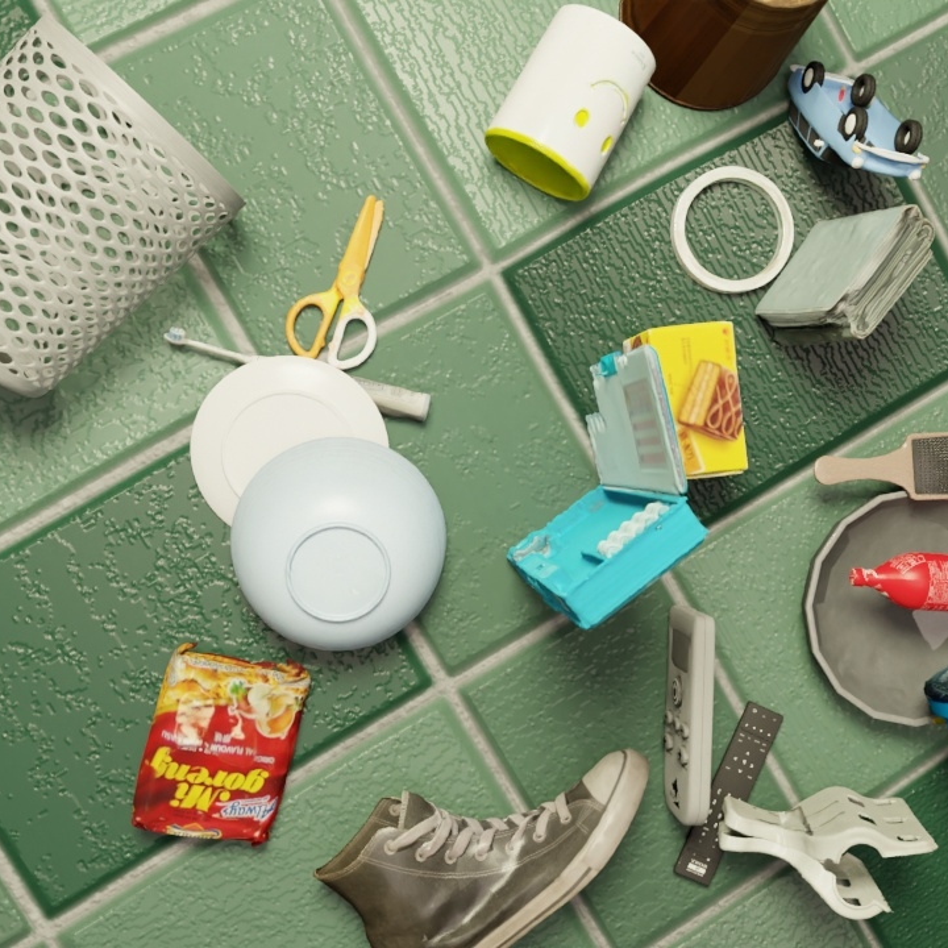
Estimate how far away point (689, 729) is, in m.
0.86
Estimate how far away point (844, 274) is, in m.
0.83
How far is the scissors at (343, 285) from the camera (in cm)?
85.3
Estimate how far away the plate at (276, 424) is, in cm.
83.6
